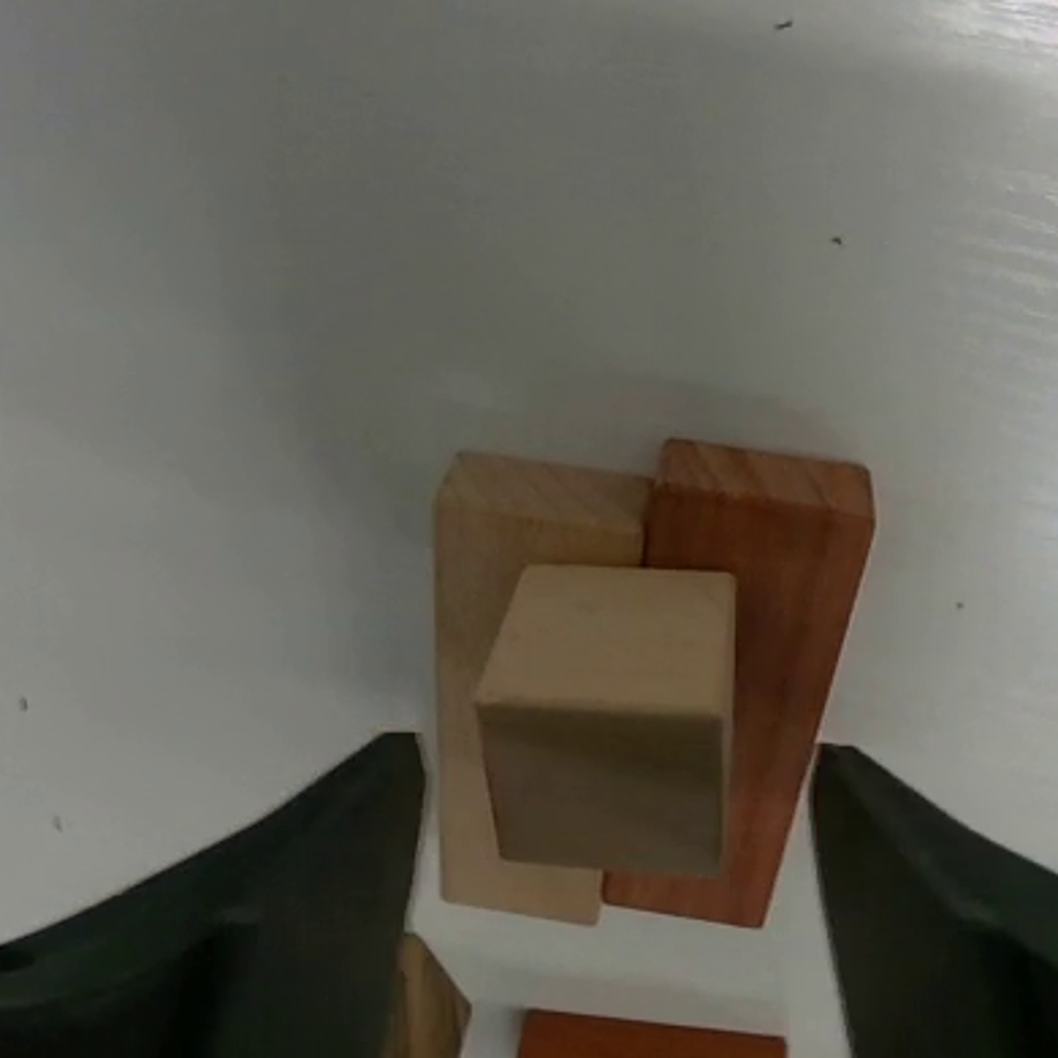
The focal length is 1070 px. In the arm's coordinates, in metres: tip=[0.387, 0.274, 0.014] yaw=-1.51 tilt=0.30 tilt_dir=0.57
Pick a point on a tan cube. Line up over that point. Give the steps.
Tan cube: pixel (606, 679)
Where the gripper would land: (610, 759)
Offset right in the picture ≈ 0.001 m
Offset up in the picture ≈ 0.023 m
Picture right, in the arm's axes = (cos(yaw), sin(yaw)) = (cos(-1.51), sin(-1.51)) = (0.061, -0.998)
Picture up, in the arm's axes = (-sin(yaw), cos(yaw)) = (0.998, 0.061)
Move = offset right × picture right + offset up × picture up = 0.001 × (0.061, -0.998) + 0.023 × (0.998, 0.061) = (0.023, 0.000) m
Goal = tip + move = (0.387, 0.274) + (0.023, 0.000) = (0.410, 0.274) m
Distance to move = √(0.023² + 0.000²) = 0.023 m
Lined up before the move (within 0.02 m)? 0.023 ≥ 0.02, so no
